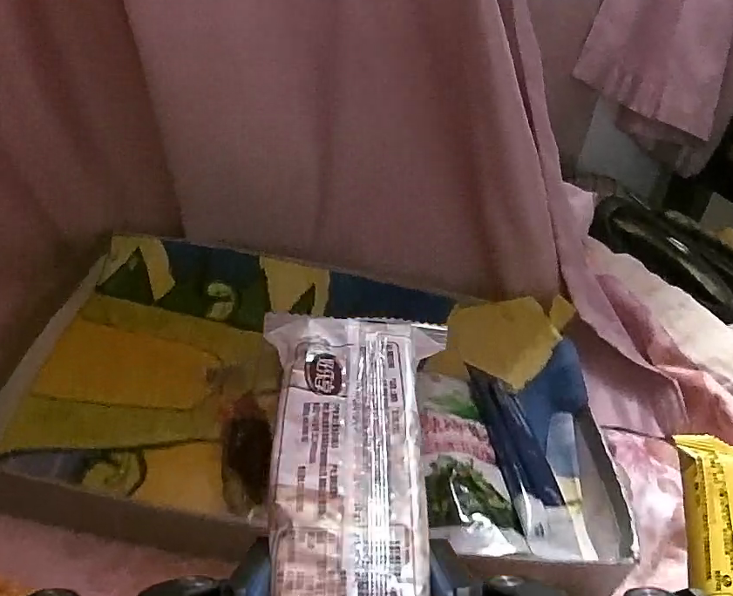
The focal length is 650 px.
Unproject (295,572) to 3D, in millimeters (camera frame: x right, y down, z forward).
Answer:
(-15, 57, 127)

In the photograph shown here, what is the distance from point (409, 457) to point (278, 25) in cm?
34.1

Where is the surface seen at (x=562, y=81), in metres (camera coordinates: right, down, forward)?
(0.228, -0.261, 0.710)

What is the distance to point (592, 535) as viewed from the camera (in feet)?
1.10

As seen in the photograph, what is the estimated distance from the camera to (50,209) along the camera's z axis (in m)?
0.43

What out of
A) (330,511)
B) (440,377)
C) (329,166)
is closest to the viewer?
(330,511)

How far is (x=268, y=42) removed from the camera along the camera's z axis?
1.325 ft

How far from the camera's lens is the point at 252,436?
1.164 ft

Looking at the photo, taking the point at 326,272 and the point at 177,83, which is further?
the point at 326,272

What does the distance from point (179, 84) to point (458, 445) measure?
0.922 ft

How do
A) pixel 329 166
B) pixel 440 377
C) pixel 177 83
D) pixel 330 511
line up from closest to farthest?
pixel 330 511, pixel 177 83, pixel 440 377, pixel 329 166

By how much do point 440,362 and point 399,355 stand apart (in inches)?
11.80

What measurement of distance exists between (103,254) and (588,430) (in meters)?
0.37

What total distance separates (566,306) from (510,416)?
11.9 cm

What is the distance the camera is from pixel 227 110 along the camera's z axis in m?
0.42

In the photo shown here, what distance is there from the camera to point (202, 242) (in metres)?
0.49

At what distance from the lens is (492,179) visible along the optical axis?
0.46 metres

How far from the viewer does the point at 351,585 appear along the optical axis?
12.5 centimetres

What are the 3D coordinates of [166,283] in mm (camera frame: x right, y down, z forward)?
(-150, -13, 473)

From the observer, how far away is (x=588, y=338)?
491mm

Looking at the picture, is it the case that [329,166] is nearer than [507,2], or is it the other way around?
[507,2]

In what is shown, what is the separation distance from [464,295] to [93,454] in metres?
0.30
